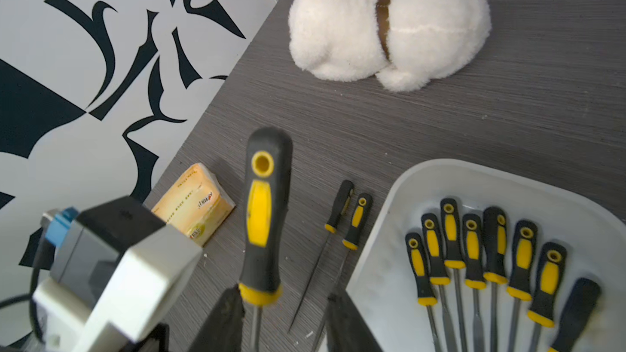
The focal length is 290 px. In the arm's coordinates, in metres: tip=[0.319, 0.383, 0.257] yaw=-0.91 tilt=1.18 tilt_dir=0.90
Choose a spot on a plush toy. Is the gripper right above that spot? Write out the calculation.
Plush toy: at (408, 33)
Spot straight below the gripper: (424, 349)
Gap right in the image ≈ 0.070 m (measured parallel to the ground, though from here the point appears left of the landing spot)
Gap up in the image ≈ 0.262 m
Image right, in the arm's axes = (cos(yaw), sin(yaw)) = (cos(-0.91), sin(-0.91)) = (0.614, -0.790)
Image up, in the arm's axes = (-sin(yaw), cos(yaw)) = (0.790, 0.614)
Move = gap right × image right + gap up × image up = 0.070 × (0.614, -0.790) + 0.262 × (0.790, 0.614) = (0.250, 0.106) m
New position = tip + move = (0.319, 0.383) + (0.250, 0.106) = (0.569, 0.489) m
Length of the move = √(0.250² + 0.106²) = 0.272 m
Lined up (within 0.02 m)? 0.272 ≥ 0.02, so no
